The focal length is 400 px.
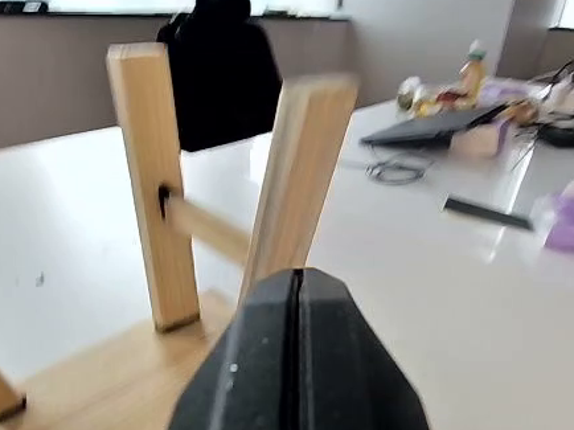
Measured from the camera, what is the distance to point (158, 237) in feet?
0.882

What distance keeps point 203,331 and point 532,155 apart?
84.4 cm

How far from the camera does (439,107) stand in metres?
1.112

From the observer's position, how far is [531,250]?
51.2 centimetres

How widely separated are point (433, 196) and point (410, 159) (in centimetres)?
18.1

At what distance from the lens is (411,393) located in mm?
61

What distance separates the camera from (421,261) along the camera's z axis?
1.591ft

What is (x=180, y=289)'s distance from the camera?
30.0cm

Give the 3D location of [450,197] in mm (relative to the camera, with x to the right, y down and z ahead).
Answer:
(269, -28, 653)

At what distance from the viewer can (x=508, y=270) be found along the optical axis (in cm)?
47.0

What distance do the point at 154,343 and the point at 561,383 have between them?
34.2 centimetres

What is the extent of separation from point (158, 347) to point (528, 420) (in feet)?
0.960

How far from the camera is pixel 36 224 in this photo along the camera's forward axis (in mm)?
546

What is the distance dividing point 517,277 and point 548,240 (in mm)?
104

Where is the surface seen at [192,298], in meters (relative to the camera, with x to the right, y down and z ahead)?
(-0.073, 0.065, 0.312)

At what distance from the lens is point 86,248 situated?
494 mm

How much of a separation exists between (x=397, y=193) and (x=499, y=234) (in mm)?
176

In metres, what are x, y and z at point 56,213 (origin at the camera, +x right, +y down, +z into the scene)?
(-0.314, 0.000, 0.574)
